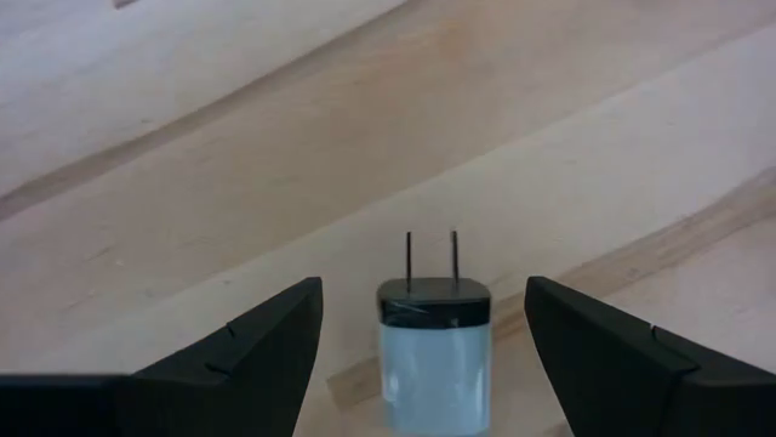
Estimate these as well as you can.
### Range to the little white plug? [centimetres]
About 8.9 cm.

